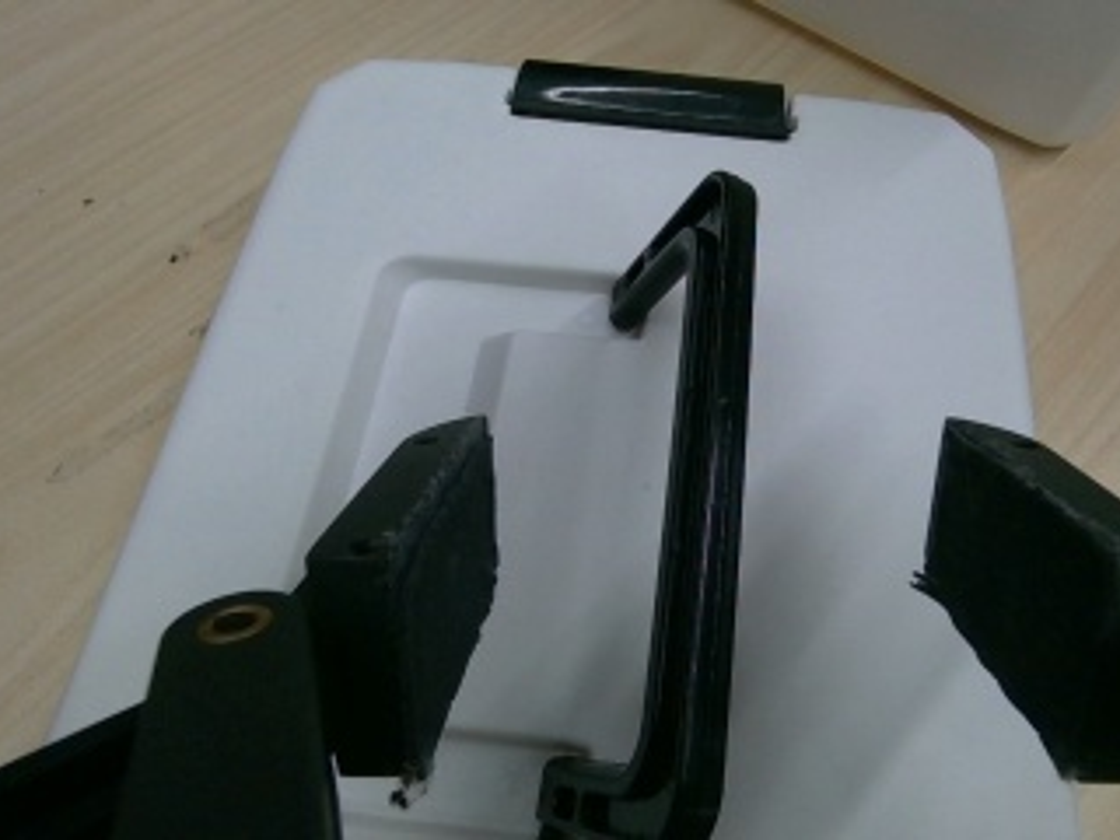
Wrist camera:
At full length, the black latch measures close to 6.8 cm.
